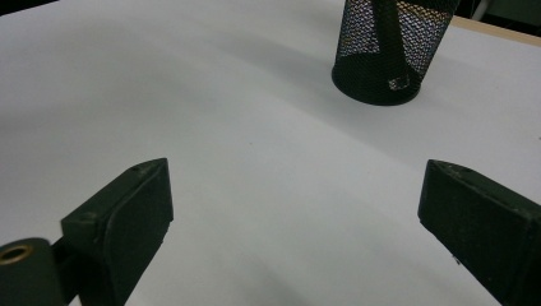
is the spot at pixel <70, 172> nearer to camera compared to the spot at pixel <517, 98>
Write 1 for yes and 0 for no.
1
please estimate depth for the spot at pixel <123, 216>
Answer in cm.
The depth is 6.3 centimetres.
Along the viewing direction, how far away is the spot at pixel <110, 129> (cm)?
The depth is 22.5 centimetres.
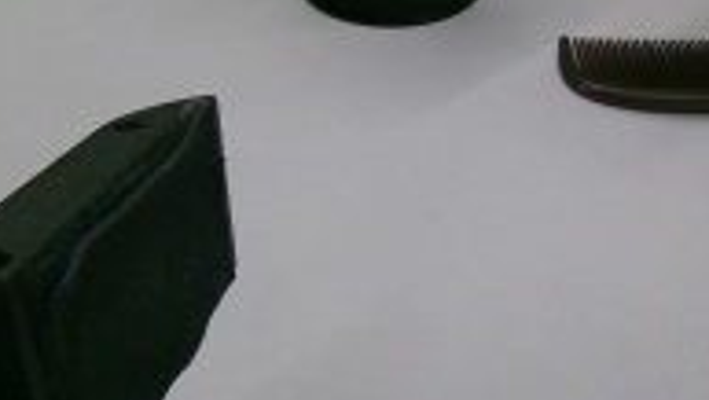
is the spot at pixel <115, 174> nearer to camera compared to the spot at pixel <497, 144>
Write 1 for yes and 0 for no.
1
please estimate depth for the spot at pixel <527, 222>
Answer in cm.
The depth is 25.0 centimetres.
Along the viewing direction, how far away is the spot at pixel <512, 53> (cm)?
The depth is 32.3 centimetres.
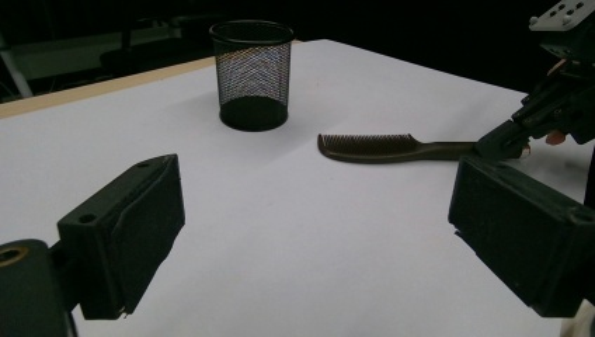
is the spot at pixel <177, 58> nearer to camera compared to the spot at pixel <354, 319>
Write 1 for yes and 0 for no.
0
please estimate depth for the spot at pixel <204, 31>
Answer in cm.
The depth is 143.0 centimetres.
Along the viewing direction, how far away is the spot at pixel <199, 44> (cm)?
The depth is 133.4 centimetres.
